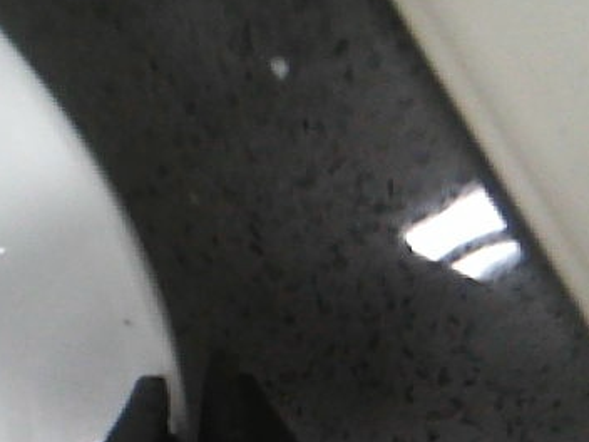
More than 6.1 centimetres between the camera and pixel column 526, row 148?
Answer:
Yep.
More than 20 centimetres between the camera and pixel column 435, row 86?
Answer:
Nope.
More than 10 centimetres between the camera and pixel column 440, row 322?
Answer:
Yep.
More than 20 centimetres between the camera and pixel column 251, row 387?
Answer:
Nope.
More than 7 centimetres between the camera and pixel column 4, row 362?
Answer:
Yep.
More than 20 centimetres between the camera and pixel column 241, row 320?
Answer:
Nope.
